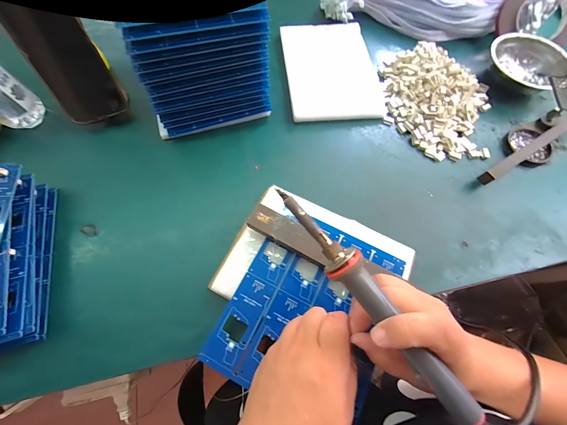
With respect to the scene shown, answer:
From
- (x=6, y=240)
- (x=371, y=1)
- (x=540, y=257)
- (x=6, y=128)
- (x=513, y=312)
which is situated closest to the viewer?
(x=6, y=240)

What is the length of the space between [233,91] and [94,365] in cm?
37.2

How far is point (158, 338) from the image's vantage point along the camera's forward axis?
0.884ft

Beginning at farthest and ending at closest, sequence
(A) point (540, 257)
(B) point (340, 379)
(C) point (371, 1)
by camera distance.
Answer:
(C) point (371, 1)
(A) point (540, 257)
(B) point (340, 379)

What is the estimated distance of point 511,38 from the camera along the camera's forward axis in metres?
0.403

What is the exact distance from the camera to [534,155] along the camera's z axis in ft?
1.165

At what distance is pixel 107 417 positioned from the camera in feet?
4.032

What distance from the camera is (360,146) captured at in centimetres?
37.5

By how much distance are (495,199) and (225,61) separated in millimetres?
412

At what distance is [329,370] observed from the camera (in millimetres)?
168

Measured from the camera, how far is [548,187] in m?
0.341

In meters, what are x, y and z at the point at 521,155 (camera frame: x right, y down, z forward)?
(0.346, -0.083, 0.348)

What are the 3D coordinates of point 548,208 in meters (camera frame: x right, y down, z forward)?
(0.369, -0.005, 0.332)

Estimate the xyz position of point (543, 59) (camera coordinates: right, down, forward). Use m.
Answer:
(0.436, -0.257, 0.402)

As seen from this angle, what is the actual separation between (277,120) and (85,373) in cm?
40.0

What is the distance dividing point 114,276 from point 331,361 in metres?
0.269

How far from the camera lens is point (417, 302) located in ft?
0.561

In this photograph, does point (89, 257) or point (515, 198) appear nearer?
point (89, 257)

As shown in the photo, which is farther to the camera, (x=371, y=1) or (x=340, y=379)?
(x=371, y=1)

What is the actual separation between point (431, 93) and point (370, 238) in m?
0.265

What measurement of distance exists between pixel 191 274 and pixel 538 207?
47.6 centimetres

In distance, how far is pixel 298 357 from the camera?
175 millimetres

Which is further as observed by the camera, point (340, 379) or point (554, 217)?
point (554, 217)
